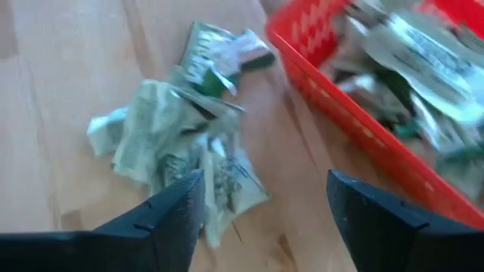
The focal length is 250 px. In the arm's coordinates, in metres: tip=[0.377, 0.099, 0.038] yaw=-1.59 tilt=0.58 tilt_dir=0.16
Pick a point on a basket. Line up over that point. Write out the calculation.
Basket: at (332, 98)
Going straight down, the gripper lands at: (270, 182)
Offset right in the picture ≈ 0.030 m
Offset up in the picture ≈ 0.039 m
Picture right, in the arm's axes = (cos(yaw), sin(yaw)) = (cos(-1.59), sin(-1.59)) = (-0.019, -1.000)
Picture up, in the arm's axes = (-sin(yaw), cos(yaw)) = (1.000, -0.019)
Move = offset right × picture right + offset up × picture up = 0.030 × (-0.019, -1.000) + 0.039 × (1.000, -0.019) = (0.038, -0.031) m
Goal = tip + move = (0.377, 0.099) + (0.038, -0.031) = (0.415, 0.068) m
Length of the move = √(0.038² + (-0.031)²) = 0.049 m
Already lined up (within 0.02 m)? 0.049 ≥ 0.02, so no
